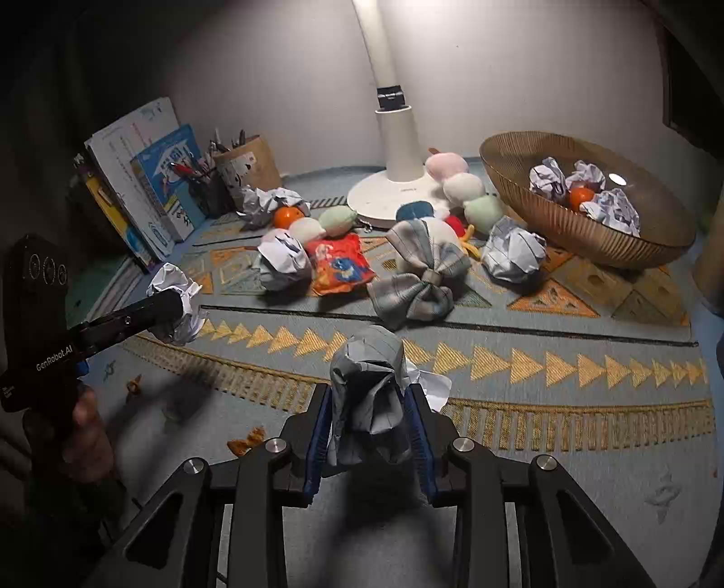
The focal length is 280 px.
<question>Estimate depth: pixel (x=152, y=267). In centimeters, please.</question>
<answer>Pixel (x=152, y=267) sits about 42 centimeters away.</answer>
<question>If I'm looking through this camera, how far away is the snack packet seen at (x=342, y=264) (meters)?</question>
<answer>Estimated at 0.24 meters.</answer>
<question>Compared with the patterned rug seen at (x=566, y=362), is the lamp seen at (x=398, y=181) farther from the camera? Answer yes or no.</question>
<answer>yes</answer>
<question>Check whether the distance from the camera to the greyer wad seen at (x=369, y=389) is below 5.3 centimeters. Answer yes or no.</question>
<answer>no</answer>
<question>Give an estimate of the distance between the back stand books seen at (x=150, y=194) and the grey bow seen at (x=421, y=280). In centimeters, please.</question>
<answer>I get 51 centimeters.</answer>
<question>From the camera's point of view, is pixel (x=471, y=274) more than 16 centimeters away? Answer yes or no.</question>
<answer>yes</answer>
